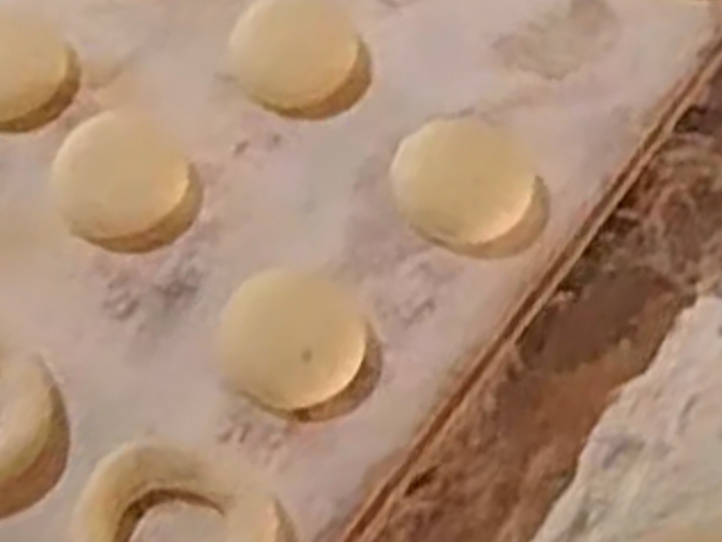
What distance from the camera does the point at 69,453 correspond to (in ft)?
2.009

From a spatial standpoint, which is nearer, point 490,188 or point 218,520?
point 218,520

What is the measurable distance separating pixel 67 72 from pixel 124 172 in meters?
0.065

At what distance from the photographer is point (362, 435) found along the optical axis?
61.9cm

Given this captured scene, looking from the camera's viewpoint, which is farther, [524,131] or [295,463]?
[524,131]

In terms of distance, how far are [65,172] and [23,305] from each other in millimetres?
66

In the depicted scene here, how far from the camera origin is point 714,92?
0.752 metres

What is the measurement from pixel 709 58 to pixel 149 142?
0.260 meters

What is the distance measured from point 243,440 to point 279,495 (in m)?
0.027

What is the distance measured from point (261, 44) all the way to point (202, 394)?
6.68 inches

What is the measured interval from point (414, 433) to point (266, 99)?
6.78 inches

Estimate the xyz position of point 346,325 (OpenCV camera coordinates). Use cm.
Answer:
(-0.6, 2.3, 62.6)

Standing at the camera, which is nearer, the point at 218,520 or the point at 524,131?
the point at 218,520

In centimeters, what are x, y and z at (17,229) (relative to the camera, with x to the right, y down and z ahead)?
(-15.0, -1.8, 65.5)

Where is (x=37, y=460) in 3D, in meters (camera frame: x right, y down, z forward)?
(-0.132, 0.077, 0.610)

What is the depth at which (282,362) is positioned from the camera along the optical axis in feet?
2.024

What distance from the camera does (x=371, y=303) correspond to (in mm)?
638

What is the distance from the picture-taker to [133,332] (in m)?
0.635

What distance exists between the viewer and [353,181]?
668mm

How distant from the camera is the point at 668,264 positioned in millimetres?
716

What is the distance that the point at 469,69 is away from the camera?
697mm
